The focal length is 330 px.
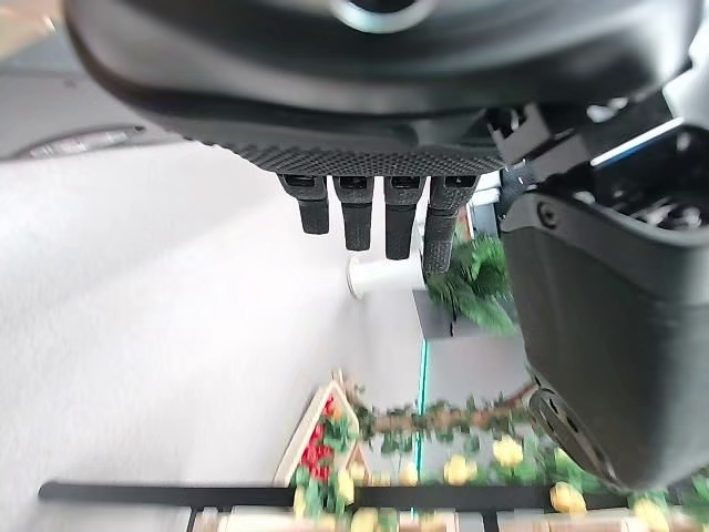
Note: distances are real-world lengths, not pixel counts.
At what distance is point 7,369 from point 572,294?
77.7 centimetres

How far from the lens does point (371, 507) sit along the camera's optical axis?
39.7 cm

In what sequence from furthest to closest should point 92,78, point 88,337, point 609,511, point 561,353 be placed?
1. point 88,337
2. point 609,511
3. point 561,353
4. point 92,78

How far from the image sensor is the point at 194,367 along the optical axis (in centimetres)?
87.1

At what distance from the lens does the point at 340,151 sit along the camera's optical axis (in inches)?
2.83

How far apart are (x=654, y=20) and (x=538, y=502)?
420mm

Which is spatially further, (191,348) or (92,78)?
(191,348)

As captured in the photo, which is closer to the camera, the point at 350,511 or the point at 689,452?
the point at 689,452

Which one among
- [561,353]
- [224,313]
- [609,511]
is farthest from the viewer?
[224,313]

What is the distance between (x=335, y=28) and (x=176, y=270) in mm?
966

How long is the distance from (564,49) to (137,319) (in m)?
0.903

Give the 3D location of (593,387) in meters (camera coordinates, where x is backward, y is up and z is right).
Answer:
(-0.069, -0.023, 0.046)

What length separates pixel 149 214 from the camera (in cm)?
82.6

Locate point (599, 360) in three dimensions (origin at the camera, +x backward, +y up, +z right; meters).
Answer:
(-0.065, -0.016, 0.044)

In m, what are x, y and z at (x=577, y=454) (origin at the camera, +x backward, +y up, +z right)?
(-0.088, -0.047, 0.054)

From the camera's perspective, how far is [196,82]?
1.91 inches

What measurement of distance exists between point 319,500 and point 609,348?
0.445 m

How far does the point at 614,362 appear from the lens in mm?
62

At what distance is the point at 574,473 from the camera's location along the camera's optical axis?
0.347 m

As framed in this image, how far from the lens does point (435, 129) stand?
59 mm

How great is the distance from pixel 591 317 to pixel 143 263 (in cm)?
92.8

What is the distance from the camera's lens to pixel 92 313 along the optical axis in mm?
666

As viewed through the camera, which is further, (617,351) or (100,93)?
(100,93)
